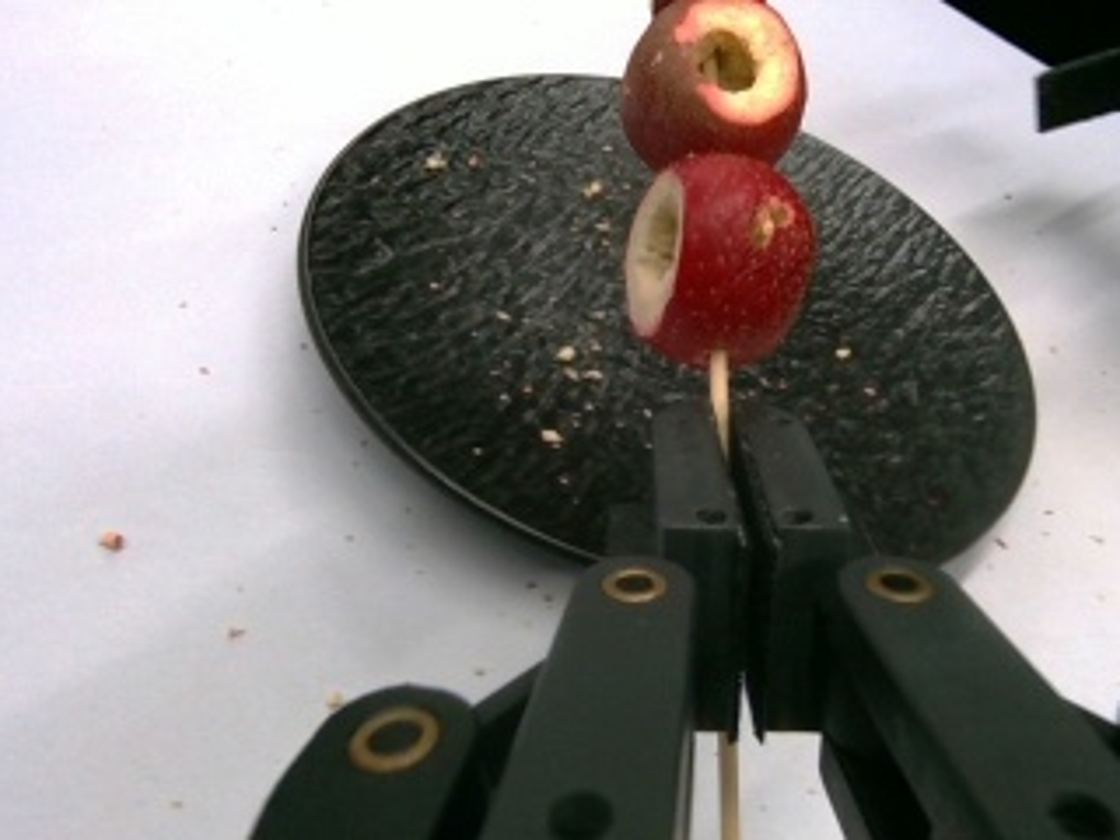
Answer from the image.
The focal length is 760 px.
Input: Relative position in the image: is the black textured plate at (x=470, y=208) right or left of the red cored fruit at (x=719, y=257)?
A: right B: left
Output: B
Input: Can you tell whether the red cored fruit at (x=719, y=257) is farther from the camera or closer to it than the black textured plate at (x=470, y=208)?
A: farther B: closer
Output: B
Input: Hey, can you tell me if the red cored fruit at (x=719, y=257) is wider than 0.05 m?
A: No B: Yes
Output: A
